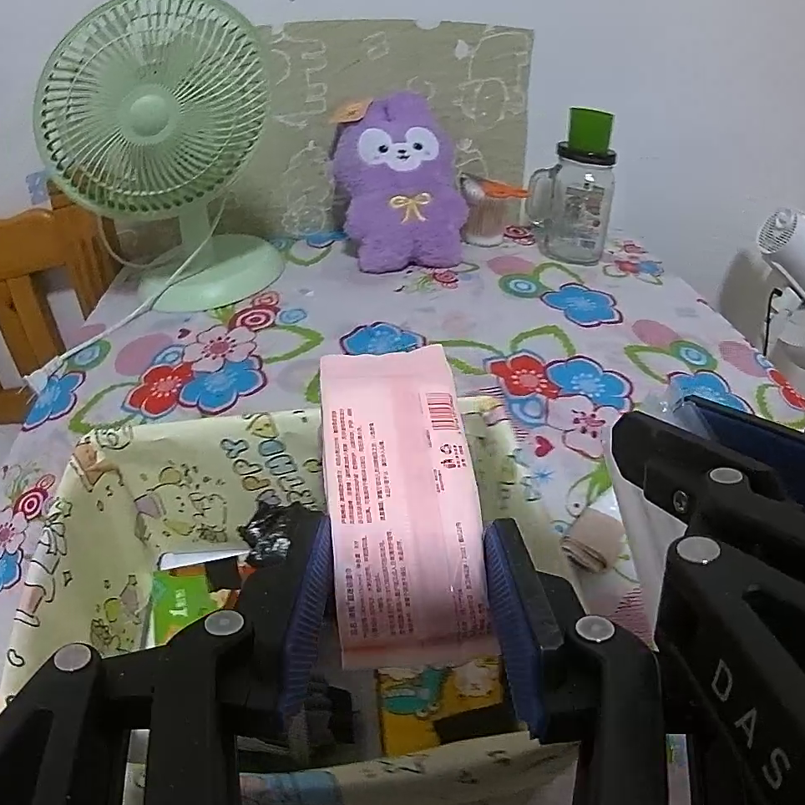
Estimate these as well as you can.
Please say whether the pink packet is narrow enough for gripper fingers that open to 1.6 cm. No.
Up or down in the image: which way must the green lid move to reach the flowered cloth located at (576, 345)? Down.
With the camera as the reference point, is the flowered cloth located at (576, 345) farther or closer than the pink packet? Farther.
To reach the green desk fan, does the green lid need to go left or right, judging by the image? Left.
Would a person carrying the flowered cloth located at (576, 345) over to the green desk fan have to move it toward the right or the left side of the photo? Left.
